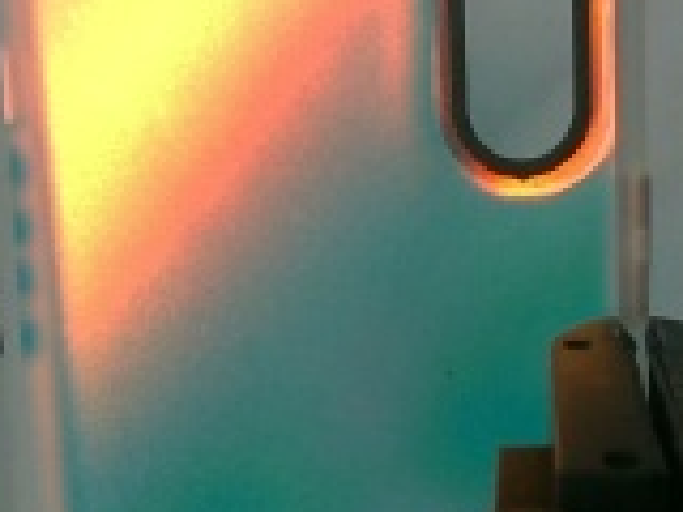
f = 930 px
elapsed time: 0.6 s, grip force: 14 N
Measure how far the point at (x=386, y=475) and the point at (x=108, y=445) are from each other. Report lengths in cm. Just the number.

3.7

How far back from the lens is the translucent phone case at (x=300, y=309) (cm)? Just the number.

12.8

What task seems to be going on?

Possibly gripping or handling a phone case

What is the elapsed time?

The elapsed time is 0.6 s.

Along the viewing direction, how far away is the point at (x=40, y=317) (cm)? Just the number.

12.9

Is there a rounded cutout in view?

Yes, there is a rounded cutout with a dark rim near the top right.

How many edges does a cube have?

Twelve edges

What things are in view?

Multicoloured phone-case-like panel, gripper jaws

